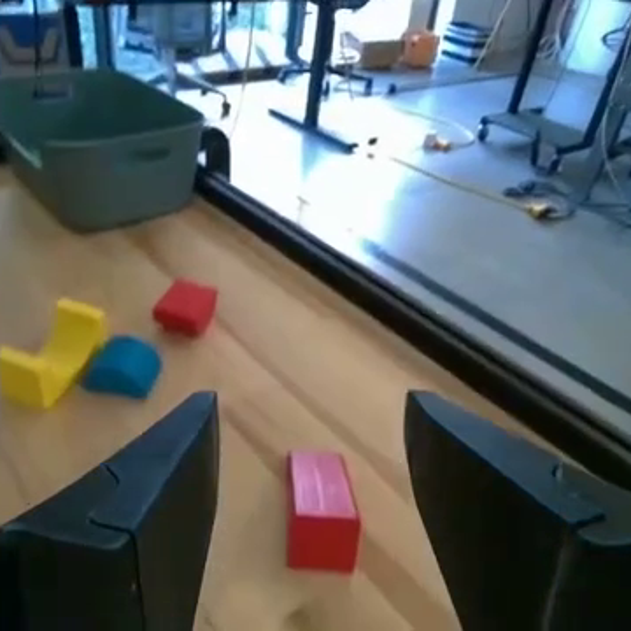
(1) Judging by the image, how wide do you think the red bar block is? A rough figure will do.
Solution: about 29mm
